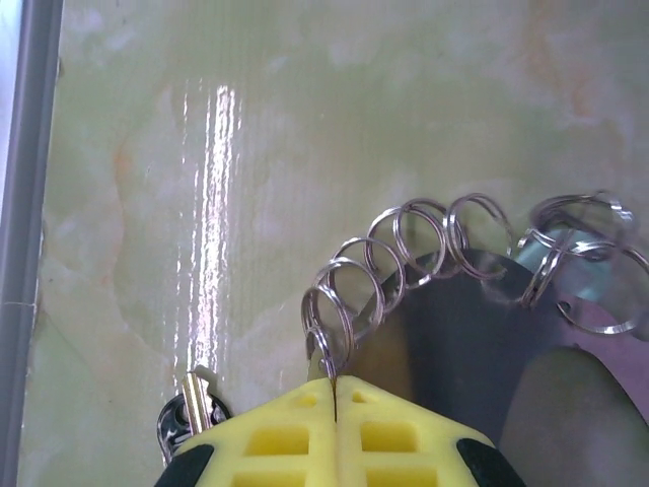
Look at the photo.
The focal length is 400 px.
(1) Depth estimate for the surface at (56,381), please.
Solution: Depth: 4.7in.
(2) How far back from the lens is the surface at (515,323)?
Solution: Depth: 4.3in.
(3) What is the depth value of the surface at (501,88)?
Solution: The surface at (501,88) sits about 4.5in away.
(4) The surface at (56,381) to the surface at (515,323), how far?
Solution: ~5.4in
